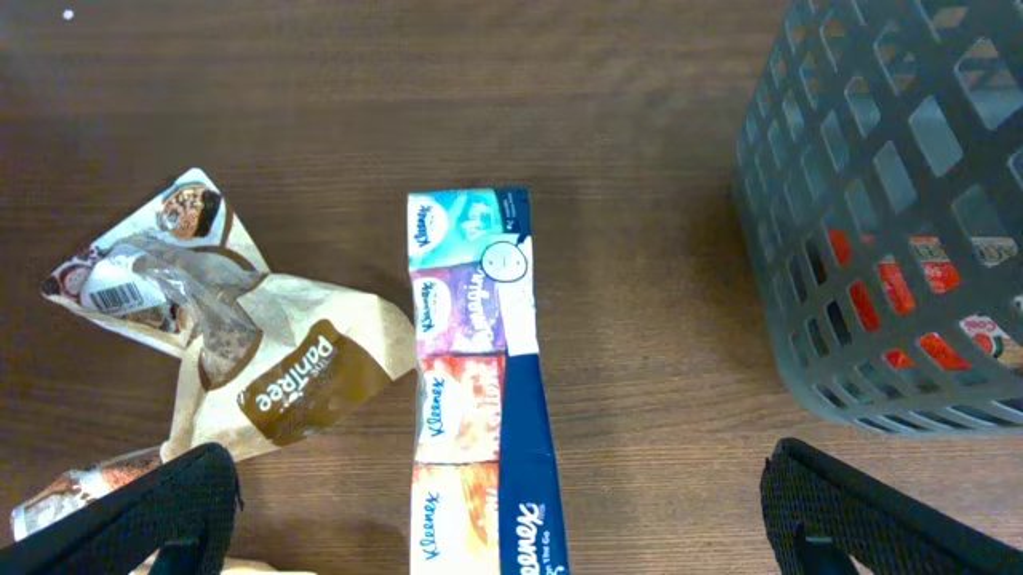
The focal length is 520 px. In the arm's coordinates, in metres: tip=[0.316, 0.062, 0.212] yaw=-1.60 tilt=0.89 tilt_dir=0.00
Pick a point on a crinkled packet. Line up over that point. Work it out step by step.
Crinkled packet: at (293, 344)
Going straight down, the gripper lands at: (521, 505)
Error right in the picture ≈ -0.129 m
Error up in the picture ≈ 0.084 m
Picture right, in the arm's axes = (cos(yaw), sin(yaw)) = (cos(-1.60), sin(-1.60)) = (-0.029, -1.000)
Picture up, in the arm's axes = (-sin(yaw), cos(yaw)) = (1.000, -0.029)
Move = error right × picture right + error up × picture up = -0.129 × (-0.029, -1.000) + 0.084 × (1.000, -0.029) = (0.088, 0.127) m
Goal = tip + move = (0.316, 0.062) + (0.088, 0.127) = (0.404, 0.189) m
Distance to move = √(0.088² + 0.127²) = 0.155 m
Already lined up (within 0.02 m)? 0.155 ≥ 0.02, so no
